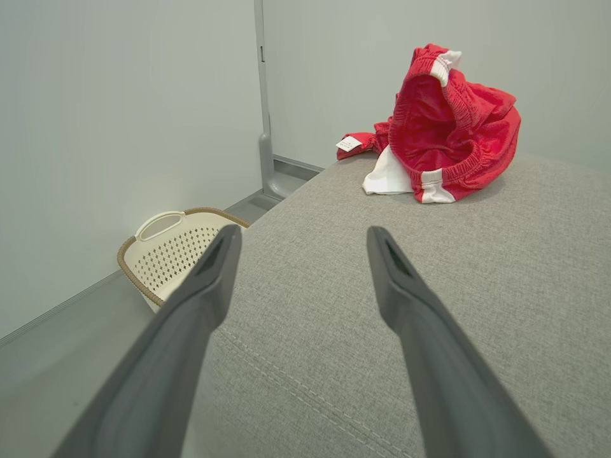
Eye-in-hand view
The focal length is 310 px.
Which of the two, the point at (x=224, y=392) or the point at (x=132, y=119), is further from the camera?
the point at (x=132, y=119)
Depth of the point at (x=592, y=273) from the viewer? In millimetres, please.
roughly 254 millimeters
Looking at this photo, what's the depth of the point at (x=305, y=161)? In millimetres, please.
roughly 1115 millimeters
